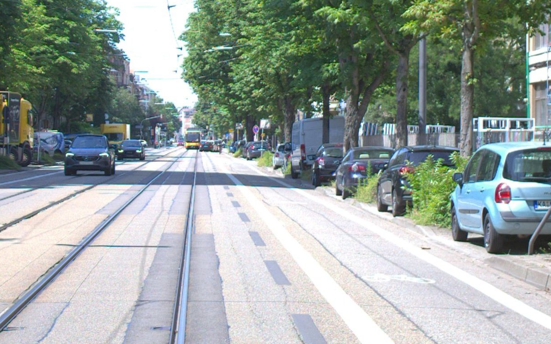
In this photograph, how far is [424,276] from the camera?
18.2m

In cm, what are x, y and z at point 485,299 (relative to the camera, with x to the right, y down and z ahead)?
(213, 128, 1583)

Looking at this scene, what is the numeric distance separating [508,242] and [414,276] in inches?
175

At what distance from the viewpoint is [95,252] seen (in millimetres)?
20366

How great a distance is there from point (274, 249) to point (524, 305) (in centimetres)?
644

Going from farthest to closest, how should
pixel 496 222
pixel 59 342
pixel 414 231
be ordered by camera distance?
pixel 414 231, pixel 496 222, pixel 59 342

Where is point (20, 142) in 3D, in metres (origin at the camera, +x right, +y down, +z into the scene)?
(-12.95, -1.47, 78.24)

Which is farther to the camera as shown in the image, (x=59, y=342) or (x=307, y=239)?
(x=307, y=239)

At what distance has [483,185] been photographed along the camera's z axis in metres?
23.8

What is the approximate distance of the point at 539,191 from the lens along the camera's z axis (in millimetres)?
21896

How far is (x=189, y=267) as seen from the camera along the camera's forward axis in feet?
60.1

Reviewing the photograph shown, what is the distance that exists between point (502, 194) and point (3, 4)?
166 feet

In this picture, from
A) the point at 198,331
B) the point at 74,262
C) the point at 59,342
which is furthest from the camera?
the point at 74,262

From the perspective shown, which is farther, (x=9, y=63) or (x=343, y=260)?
(x=9, y=63)

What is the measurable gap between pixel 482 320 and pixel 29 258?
7.18 m

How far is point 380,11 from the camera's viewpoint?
124ft

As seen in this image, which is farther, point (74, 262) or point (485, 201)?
point (485, 201)

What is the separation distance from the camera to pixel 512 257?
20113 millimetres

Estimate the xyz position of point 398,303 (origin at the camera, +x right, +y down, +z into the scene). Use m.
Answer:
(1.18, 1.25, 14.99)

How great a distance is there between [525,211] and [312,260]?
3695mm

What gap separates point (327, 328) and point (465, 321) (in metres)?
1.76

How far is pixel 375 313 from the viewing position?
1392cm

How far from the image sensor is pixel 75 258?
63.9 ft
